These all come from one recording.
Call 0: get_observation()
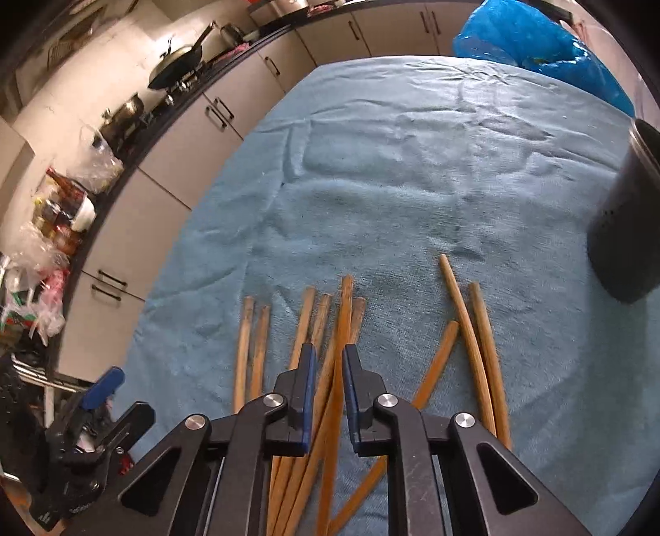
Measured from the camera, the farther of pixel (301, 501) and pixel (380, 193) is pixel (380, 193).
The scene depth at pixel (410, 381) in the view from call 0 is 13.2 cm.
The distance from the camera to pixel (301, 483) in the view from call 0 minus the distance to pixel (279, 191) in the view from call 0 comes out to -11.0 cm.
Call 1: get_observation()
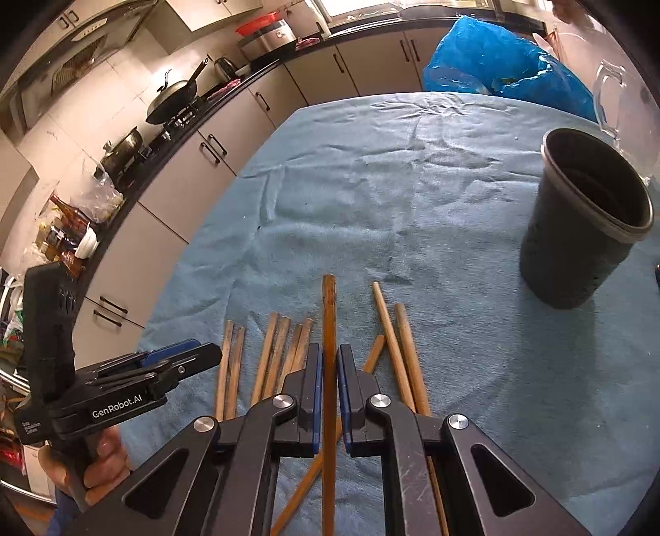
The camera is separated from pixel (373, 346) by 17.3 cm.
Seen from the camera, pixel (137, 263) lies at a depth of 74.8 cm.
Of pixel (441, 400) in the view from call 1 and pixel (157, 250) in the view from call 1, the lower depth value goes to pixel (441, 400) in the view from call 1.
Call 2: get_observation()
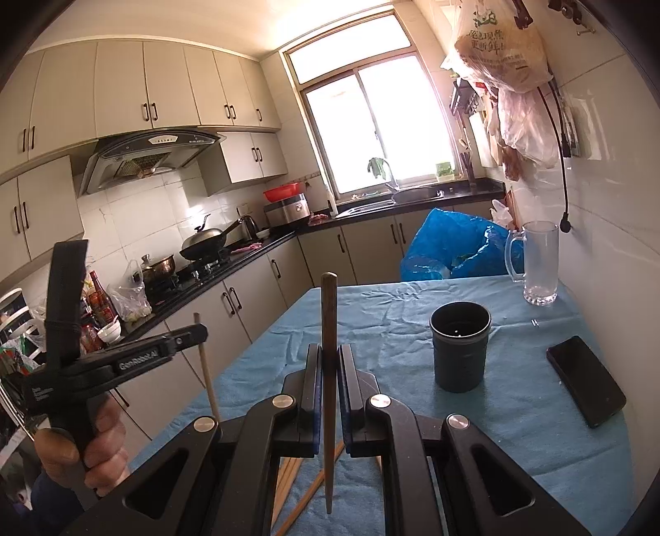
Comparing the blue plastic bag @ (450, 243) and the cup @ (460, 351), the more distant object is the blue plastic bag.
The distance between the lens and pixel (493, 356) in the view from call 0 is 11.2 cm.
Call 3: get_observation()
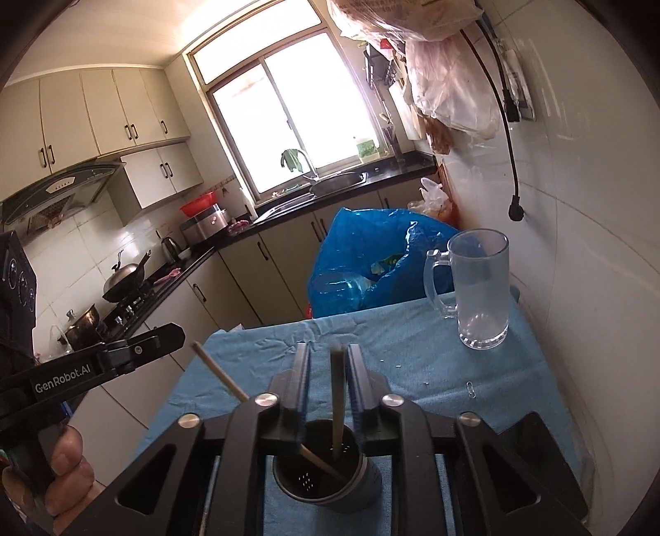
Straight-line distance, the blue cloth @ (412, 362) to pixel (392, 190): 108.6 cm.
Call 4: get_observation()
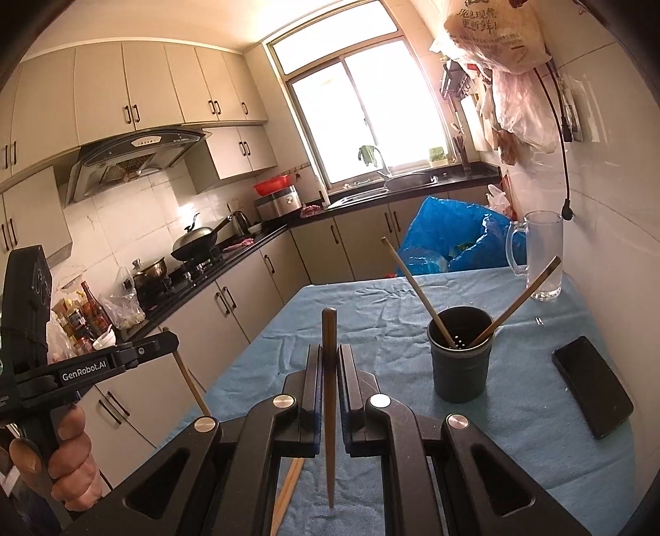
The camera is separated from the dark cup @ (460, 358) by 23.2 cm.
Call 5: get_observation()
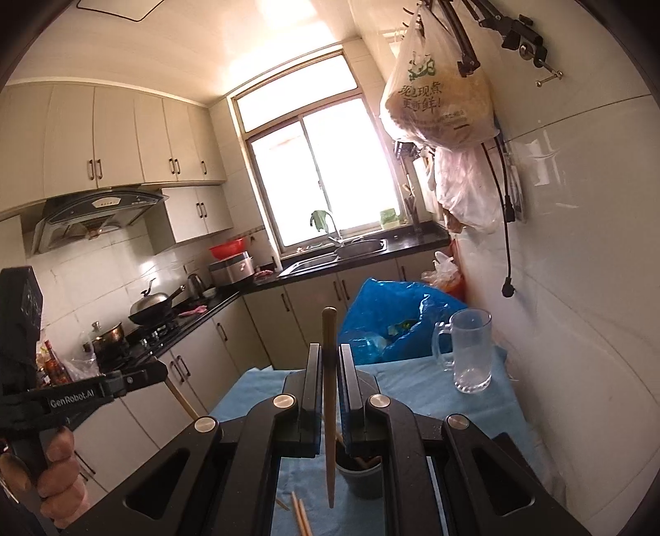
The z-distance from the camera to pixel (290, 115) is 185.3 cm.
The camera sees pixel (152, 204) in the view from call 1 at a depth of 75.2 cm.
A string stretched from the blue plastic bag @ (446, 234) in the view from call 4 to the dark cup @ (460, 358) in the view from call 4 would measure 64.0 cm.
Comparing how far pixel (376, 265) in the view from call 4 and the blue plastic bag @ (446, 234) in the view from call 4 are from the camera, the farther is pixel (376, 265) in the view from call 4.
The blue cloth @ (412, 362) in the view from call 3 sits 34.0 cm from the camera.
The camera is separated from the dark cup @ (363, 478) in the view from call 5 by 24.9 cm.
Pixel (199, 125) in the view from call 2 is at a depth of 124.7 cm.
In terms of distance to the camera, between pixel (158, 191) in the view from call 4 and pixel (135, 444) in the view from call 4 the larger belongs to pixel (158, 191) in the view from call 4.
